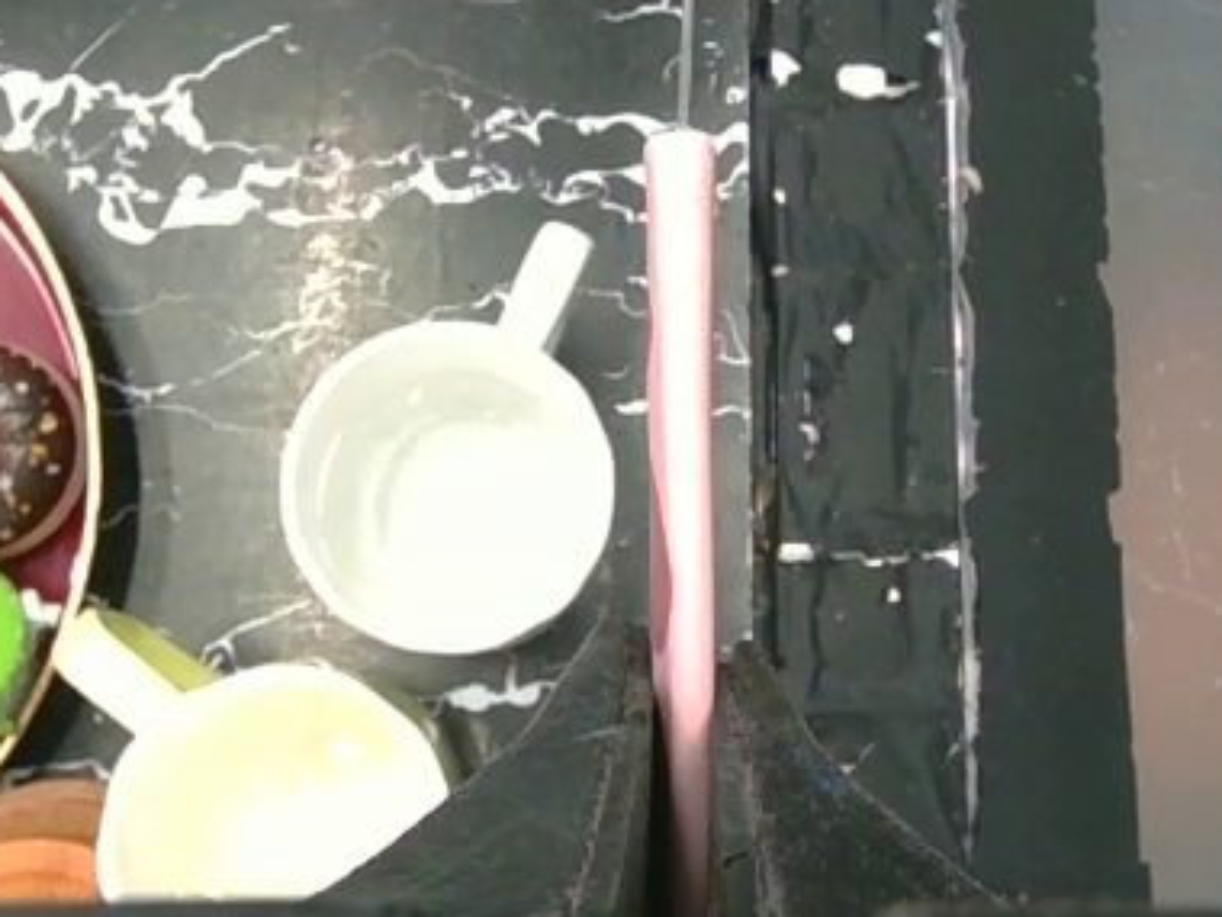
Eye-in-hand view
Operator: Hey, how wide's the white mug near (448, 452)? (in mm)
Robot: 83
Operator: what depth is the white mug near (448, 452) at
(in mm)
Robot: 375
